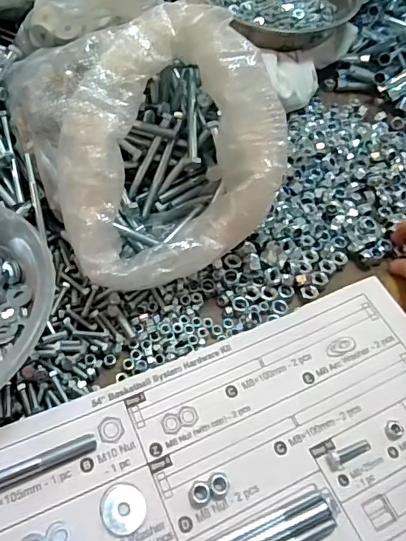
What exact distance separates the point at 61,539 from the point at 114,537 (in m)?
0.032

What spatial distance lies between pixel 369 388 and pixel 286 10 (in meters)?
0.519

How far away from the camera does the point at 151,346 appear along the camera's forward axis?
0.419 meters

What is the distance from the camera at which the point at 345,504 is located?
13.79 inches

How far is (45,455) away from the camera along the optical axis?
338 millimetres

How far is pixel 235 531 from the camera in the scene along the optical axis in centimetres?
33.5

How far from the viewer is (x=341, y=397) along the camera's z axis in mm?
388

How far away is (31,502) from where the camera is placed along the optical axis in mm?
326

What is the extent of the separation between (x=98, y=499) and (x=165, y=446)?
5.4 cm

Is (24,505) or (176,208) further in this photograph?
(176,208)

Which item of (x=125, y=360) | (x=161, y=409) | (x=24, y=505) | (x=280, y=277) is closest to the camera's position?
(x=24, y=505)

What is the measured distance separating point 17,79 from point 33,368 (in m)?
0.273

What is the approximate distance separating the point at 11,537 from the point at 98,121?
0.928 ft

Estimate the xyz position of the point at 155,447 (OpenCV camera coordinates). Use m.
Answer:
(-0.033, 0.120, 0.356)

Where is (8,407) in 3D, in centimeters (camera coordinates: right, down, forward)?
(-14.3, 9.9, 37.0)

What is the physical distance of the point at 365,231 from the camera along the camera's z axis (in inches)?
20.19

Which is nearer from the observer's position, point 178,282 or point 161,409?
point 161,409

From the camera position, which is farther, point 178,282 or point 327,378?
point 178,282

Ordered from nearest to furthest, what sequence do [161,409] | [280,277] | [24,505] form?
1. [24,505]
2. [161,409]
3. [280,277]

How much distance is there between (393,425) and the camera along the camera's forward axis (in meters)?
0.372

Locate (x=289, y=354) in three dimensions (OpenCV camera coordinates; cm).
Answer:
(6.6, 6.4, 40.2)

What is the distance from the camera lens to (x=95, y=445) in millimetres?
349

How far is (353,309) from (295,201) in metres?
0.142
